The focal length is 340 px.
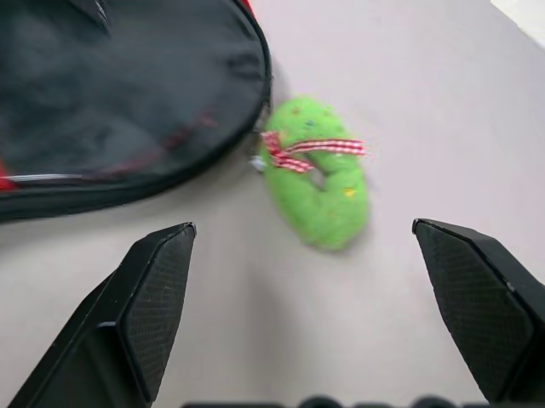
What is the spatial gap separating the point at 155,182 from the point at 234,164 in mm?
48

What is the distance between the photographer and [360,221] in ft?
0.59

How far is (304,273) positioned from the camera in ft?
0.56

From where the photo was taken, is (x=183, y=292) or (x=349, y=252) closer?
(x=183, y=292)

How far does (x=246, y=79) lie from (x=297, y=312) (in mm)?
132

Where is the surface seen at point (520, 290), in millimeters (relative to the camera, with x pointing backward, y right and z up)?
(-63, 48, -16)

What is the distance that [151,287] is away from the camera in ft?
0.23

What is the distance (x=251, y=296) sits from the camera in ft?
0.52

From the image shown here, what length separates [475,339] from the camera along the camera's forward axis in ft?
0.24

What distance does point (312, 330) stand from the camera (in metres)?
0.16

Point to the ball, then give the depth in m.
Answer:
(322,184), 0.185 m

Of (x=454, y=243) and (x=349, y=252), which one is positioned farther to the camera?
(x=349, y=252)

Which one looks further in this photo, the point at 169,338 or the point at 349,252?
the point at 349,252

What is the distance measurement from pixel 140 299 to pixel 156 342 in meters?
0.01

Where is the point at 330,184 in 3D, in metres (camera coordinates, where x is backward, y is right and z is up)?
(-0.182, 0.034, 0.010)

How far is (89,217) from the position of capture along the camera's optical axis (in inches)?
5.99

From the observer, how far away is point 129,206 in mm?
160
